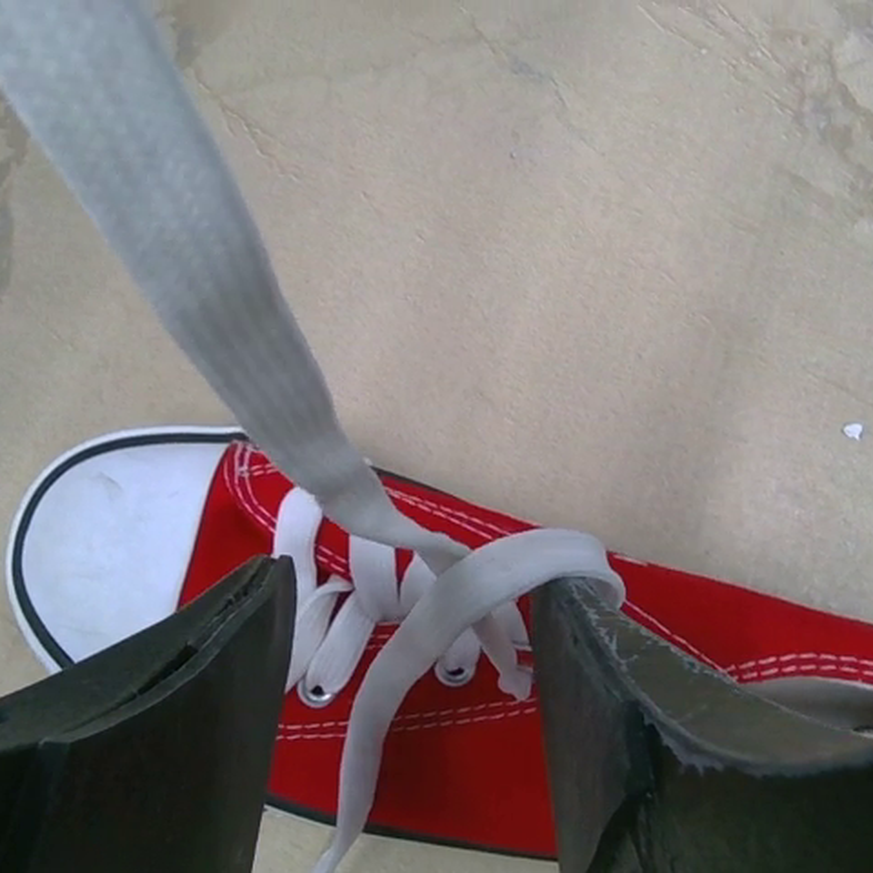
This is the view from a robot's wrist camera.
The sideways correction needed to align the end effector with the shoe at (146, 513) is 0.062 metres left.
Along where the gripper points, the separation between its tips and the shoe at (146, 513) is 0.028 metres.
